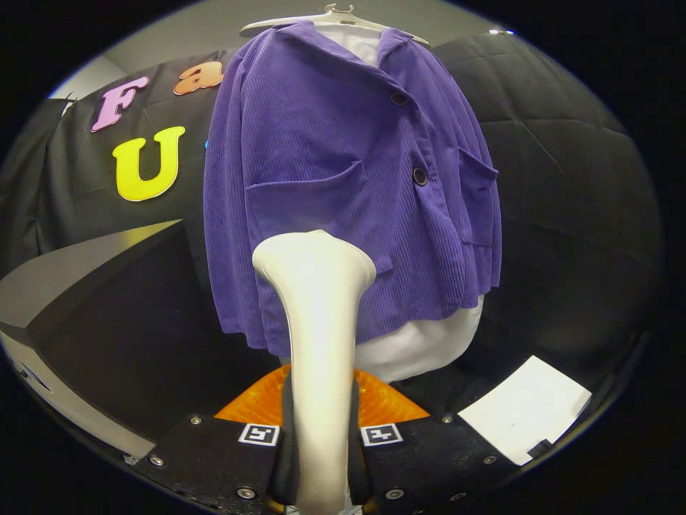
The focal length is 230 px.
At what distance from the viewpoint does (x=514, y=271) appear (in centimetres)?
59.4

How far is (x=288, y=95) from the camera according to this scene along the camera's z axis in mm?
200

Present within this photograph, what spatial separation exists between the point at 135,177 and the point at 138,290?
2.588 ft

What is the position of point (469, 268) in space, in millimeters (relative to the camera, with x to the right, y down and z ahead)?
(157, 14, 259)

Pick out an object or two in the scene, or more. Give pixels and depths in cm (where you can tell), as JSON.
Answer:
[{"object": "purple ribbed-corduroy jacket", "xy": [343, 186], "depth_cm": 23.5}, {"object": "white plastic garment steamer", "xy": [318, 315]}, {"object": "white paper sheet", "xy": [525, 411]}, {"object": "white undershirt", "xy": [414, 347]}, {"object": "pale hanger", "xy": [332, 14]}]

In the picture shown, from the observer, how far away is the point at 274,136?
0.21 metres

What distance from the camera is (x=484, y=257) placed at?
0.30m

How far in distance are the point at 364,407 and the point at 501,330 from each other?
79.2 centimetres

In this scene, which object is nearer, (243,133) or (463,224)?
(243,133)

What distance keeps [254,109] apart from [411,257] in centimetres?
26.6

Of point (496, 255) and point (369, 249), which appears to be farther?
point (496, 255)

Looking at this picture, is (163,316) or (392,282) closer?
(163,316)

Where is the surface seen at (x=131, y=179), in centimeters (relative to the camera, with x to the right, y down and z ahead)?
(-75.0, -34.1, 53.4)

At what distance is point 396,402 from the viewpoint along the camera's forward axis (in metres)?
0.09

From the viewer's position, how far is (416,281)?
0.895 feet

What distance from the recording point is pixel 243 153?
212mm

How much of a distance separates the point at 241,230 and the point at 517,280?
29.92 inches

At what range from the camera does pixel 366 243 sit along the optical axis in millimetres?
261
